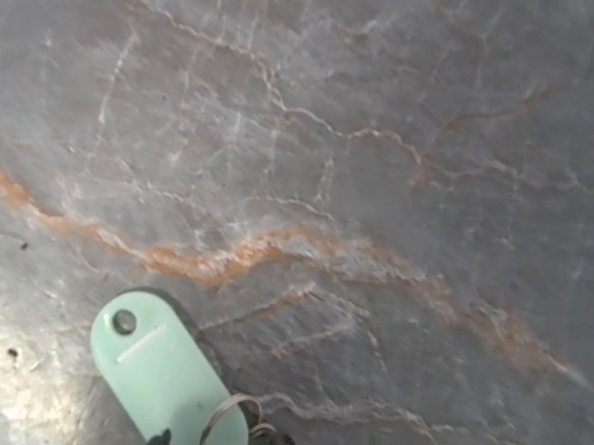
Depth reading at the mint-headed key at <166, 391>? Measure in cm. No need to be exact. Answer in a sentence.
The camera depth at the mint-headed key at <166, 391> is 10 cm.
Which is nearer to us in this shot, point <48, 288> or point <469, 127>? Answer in a sentence.
Between point <48, 288> and point <469, 127>, the lens is nearest to point <48, 288>.
Tell me: point <363, 337> or point <44, 53>, which is nearer the camera? Answer in a sentence.
Comparing how far point <363, 337> and point <44, 53> are from the camera, the nearer is point <44, 53>.
Estimate how far from the lens point <92, 180> is. Measure in cm. No need to be exact. Answer in a sentence.
The estimated depth of point <92, 180> from the camera is 9 cm.
What depth does the camera see point <155, 294> at? Measure in cm. No need to be exact. Answer in a sentence.
The camera sees point <155, 294> at a depth of 10 cm.
Can you estimate how far the mint-headed key at <166, 391> is from point <48, 288>? Measure in cm. No need to be exact. Answer in a sentence.
The straight-line distance between point <48, 288> and the mint-headed key at <166, 391> is 4 cm.
Is point <312, 144> nearer than 8 cm to the camera or not?
No
